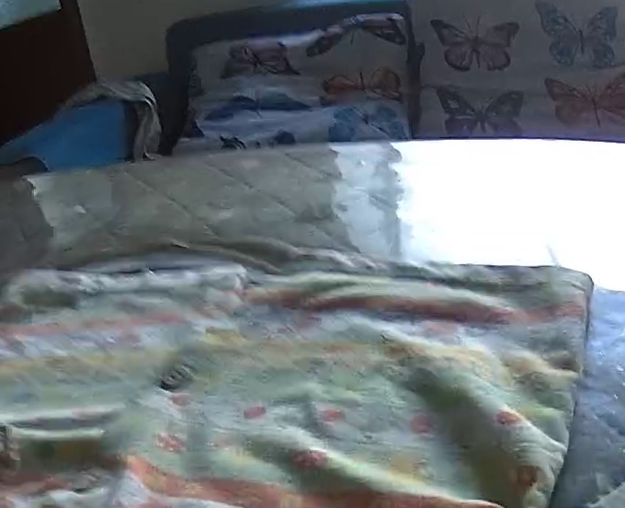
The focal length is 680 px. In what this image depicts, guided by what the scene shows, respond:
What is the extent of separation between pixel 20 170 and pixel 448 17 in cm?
109.0

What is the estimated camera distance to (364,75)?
1741 millimetres

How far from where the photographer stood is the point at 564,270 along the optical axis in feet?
1.013

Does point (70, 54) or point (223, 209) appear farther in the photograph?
point (70, 54)

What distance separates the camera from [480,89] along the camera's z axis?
1636 mm

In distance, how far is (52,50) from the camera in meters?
2.455

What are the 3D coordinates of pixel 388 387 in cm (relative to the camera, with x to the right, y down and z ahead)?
(3.0, 5.1, 26.0)

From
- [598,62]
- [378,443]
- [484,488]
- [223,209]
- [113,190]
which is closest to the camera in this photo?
[484,488]

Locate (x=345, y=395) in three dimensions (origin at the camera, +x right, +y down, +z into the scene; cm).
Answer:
(1.3, 5.4, 26.0)

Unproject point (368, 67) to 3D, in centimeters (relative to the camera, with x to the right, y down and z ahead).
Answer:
(14.3, -49.2, 174.0)

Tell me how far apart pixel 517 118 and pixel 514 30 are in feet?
0.740

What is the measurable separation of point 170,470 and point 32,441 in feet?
0.229

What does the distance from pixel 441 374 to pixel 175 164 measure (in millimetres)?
426

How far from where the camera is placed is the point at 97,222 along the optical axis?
51.3cm

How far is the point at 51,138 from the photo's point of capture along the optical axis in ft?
5.082

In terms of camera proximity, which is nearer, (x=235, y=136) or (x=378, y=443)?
(x=378, y=443)

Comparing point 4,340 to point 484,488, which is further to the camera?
point 4,340

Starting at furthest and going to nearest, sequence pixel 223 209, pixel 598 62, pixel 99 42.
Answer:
pixel 99 42
pixel 598 62
pixel 223 209

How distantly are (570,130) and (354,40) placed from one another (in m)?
0.592

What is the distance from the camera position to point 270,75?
5.906 ft

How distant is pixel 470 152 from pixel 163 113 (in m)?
1.516

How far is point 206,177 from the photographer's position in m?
0.562

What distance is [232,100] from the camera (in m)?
1.790
